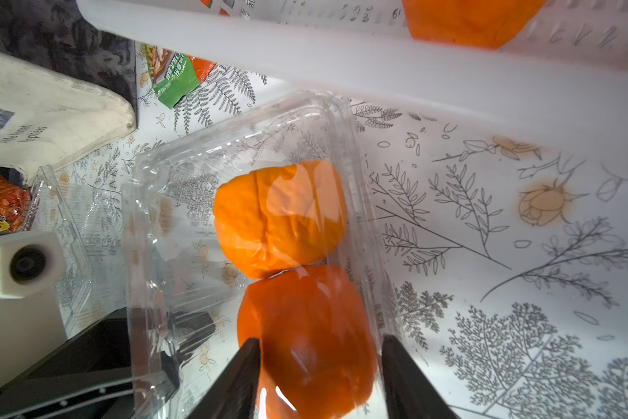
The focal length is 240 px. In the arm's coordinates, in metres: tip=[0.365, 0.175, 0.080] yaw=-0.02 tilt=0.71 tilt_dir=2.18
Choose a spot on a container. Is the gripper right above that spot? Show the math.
Container: pixel (577, 43)
Going straight down, the gripper lands at: (319, 349)
Offset right in the image ≈ 0.107 m
Offset up in the image ≈ 0.130 m
Image right, in the arm's axes = (cos(yaw), sin(yaw)) = (cos(-0.02), sin(-0.02)) = (1.000, -0.020)
Image up, in the arm's axes = (-sin(yaw), cos(yaw)) = (0.020, 1.000)
Move = offset right × image right + offset up × image up = 0.107 × (1.000, -0.020) + 0.130 × (0.020, 1.000) = (0.110, 0.128) m
Target = tip + move = (0.365, 0.175) + (0.110, 0.128) = (0.475, 0.303) m
Distance to move = √(0.110² + 0.128²) = 0.169 m
Lined up (within 0.02 m)? 0.169 ≥ 0.02, so no
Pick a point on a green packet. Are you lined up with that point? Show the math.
Green packet: pixel (178, 71)
Going straight down, the gripper lands at: (319, 349)
Offset right in the image ≈ -0.191 m
Offset up in the image ≈ 0.200 m
Image right, in the arm's axes = (cos(yaw), sin(yaw)) = (cos(-0.02), sin(-0.02)) = (1.000, -0.020)
Image up, in the arm's axes = (-sin(yaw), cos(yaw)) = (0.020, 1.000)
Move = offset right × image right + offset up × image up = -0.191 × (1.000, -0.020) + 0.200 × (0.020, 1.000) = (-0.187, 0.204) m
Target = tip + move = (0.365, 0.175) + (-0.187, 0.204) = (0.178, 0.379) m
Distance to move = √((-0.187)² + 0.204²) = 0.277 m
Lined up (within 0.02 m)? 0.277 ≥ 0.02, so no
